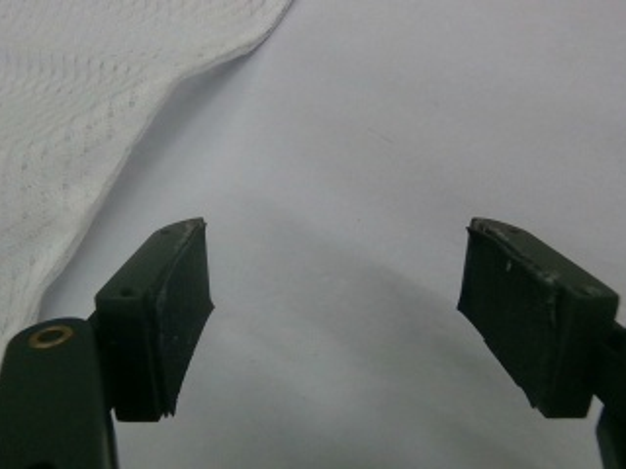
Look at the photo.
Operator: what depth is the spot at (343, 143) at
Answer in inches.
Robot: ~6.2 in.
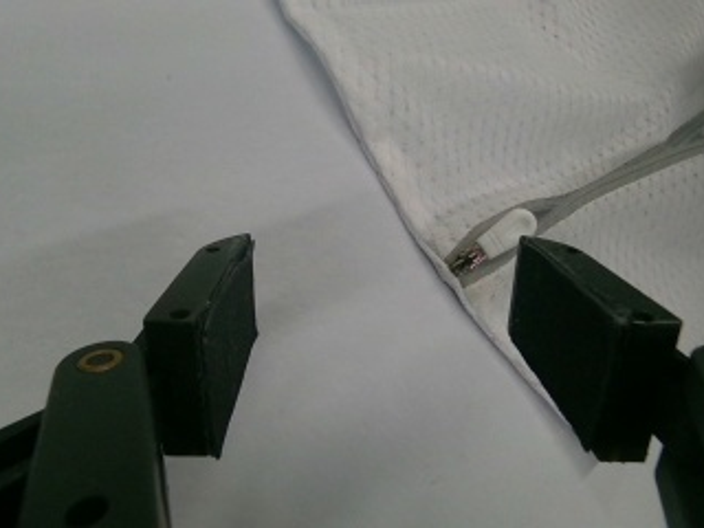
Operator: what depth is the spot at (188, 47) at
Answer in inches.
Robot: ~6.0 in.
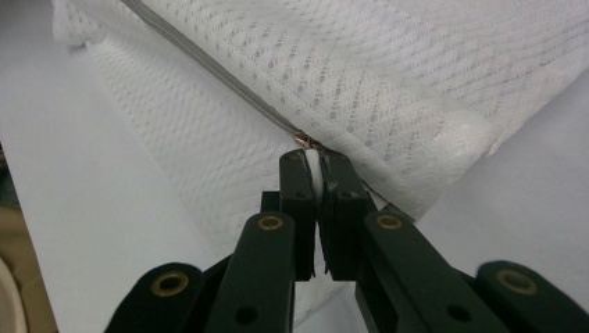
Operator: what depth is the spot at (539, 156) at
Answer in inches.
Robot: ~4.6 in.
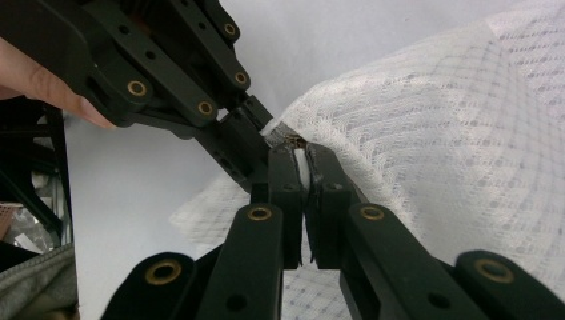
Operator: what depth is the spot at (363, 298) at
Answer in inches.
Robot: ~2.5 in.
